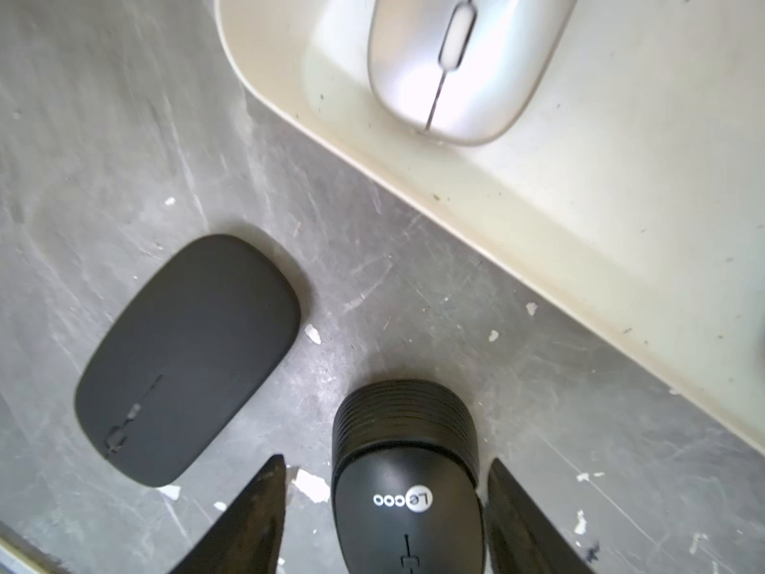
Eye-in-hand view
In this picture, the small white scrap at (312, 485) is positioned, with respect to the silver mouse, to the left.
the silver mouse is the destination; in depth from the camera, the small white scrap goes closer
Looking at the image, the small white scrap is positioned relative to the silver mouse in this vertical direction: down.
